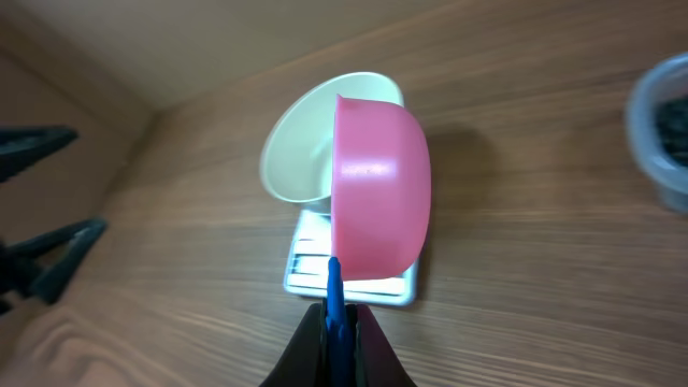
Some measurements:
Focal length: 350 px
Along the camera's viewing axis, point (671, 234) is 25.7 cm out.
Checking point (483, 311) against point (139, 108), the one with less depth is point (483, 311).
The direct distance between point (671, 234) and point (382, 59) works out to 42.7 cm.
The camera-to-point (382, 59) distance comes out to 55.7 cm.
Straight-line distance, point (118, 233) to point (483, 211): 72.2 cm.
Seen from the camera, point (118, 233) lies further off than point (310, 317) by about 64.6 cm.
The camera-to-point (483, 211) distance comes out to 34.2 cm.
